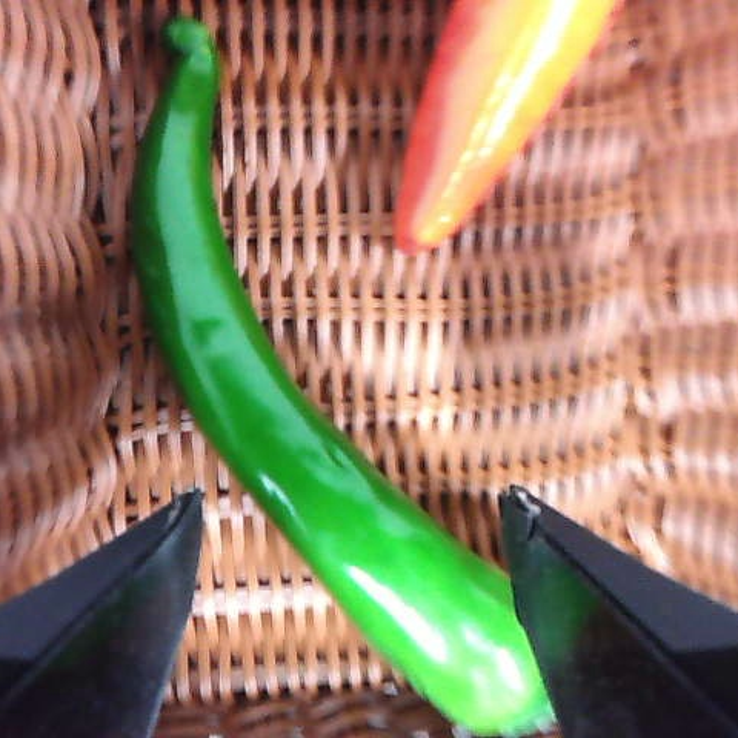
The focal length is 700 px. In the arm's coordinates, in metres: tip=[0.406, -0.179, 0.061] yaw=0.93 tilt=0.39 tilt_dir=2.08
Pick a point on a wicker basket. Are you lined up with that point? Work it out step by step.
Wicker basket: pixel (614, 346)
Going straight down, the gripper lands at: (345, 500)
Gap right in the picture: about 0.077 m
Gap up in the picture: about 0.032 m
Picture right, in the arm's axes = (cos(yaw), sin(yaw)) = (cos(0.93), sin(0.93)) = (0.598, 0.802)
Picture up, in the arm's axes = (-sin(yaw), cos(yaw)) = (-0.802, 0.598)
Move = gap right * picture right + gap up * picture up = 0.077 * (0.598, 0.802) + 0.032 * (-0.802, 0.598) = (0.020, 0.081) m
Target = tip + move = (0.406, -0.179) + (0.020, 0.081) = (0.426, -0.098) m
Distance to move = sqrt(0.020^2 + 0.081^2) = 0.083 m
Lined up (within 0.02 m)? 0.083 >= 0.02, so no
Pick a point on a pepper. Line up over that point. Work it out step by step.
Pepper: pixel (508, 54)
Going straight down, the gripper lands at: (345, 500)
Gap right in the picture: about 0.035 m
Gap up in the picture: about 0.094 m
Picture right, in the arm's axes = (cos(yaw), sin(yaw)) = (cos(0.93), sin(0.93)) = (0.598, 0.802)
Picture up, in the arm's axes = (-sin(yaw), cos(yaw)) = (-0.802, 0.598)
Move = gap right * picture right + gap up * picture up = 0.035 * (0.598, 0.802) + 0.094 * (-0.802, 0.598) = (-0.054, 0.084) m
Target = tip + move = (0.406, -0.179) + (-0.054, 0.084) = (0.352, -0.095) m
Distance to move = sqrt((-0.054)^2 + 0.084^2) = 0.100 m
Already lined up (within 0.02 m)? 0.100 >= 0.02, so no
